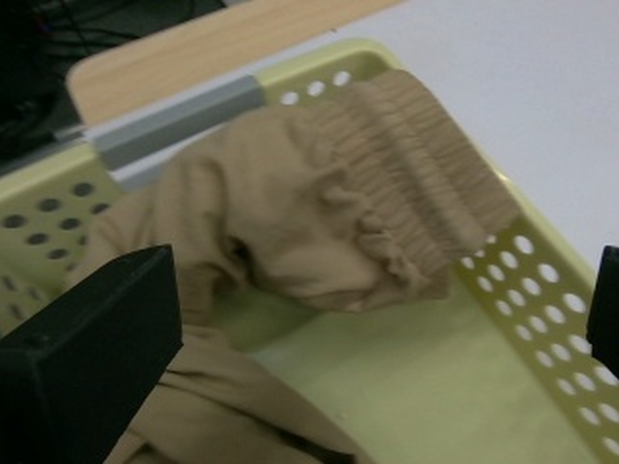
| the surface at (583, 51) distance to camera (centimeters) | 32.4 |
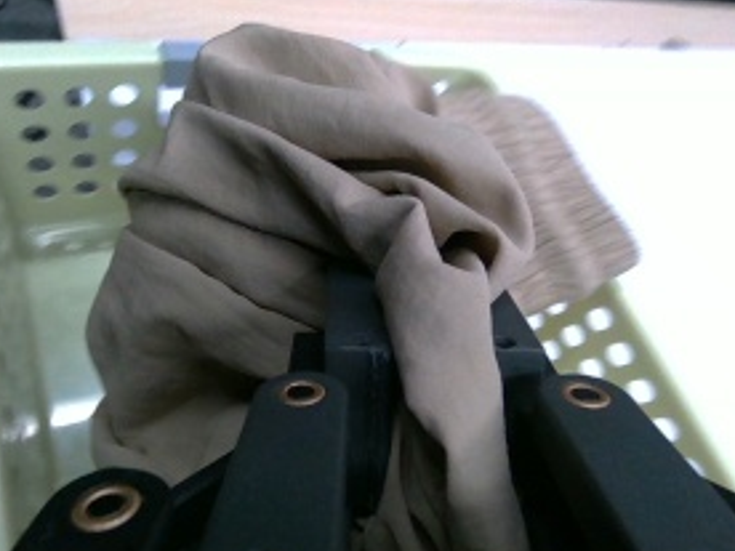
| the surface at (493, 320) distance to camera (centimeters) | 9.5 |
